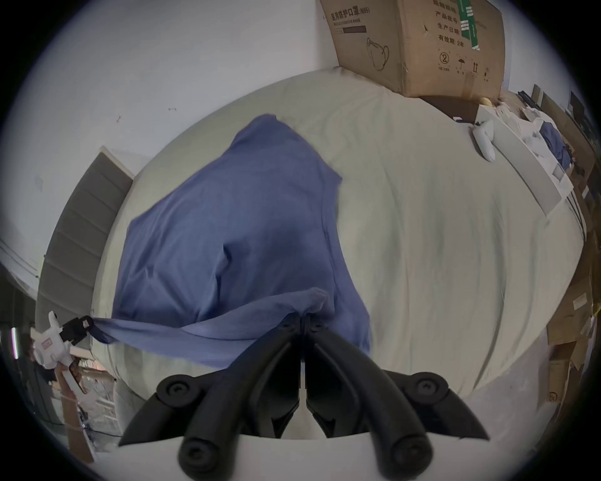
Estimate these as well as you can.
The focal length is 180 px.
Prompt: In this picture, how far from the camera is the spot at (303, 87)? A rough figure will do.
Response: 50 cm

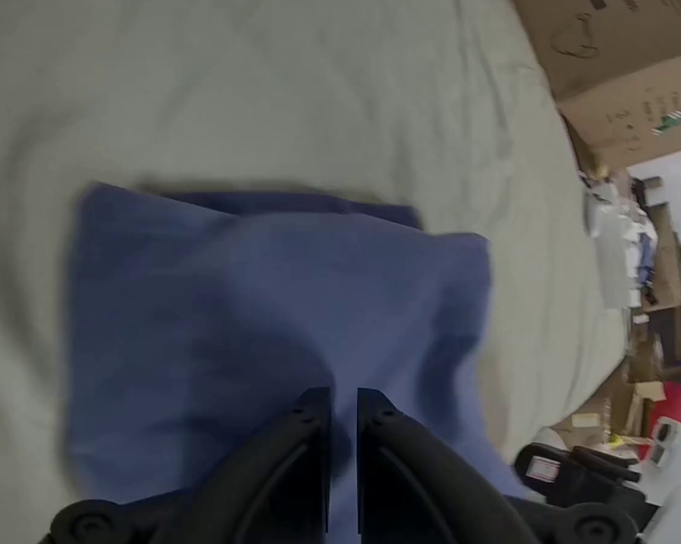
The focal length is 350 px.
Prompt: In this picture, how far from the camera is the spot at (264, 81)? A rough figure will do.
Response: 17 cm

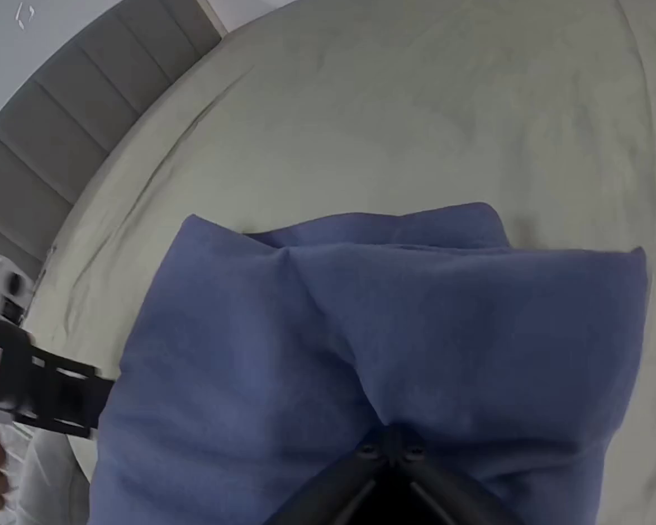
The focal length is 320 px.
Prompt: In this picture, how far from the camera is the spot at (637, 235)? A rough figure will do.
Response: 9 cm

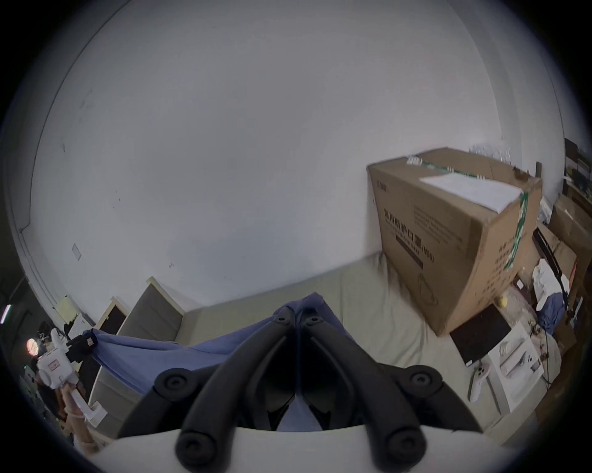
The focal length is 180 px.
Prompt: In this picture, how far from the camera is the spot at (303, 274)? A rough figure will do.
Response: 101 cm

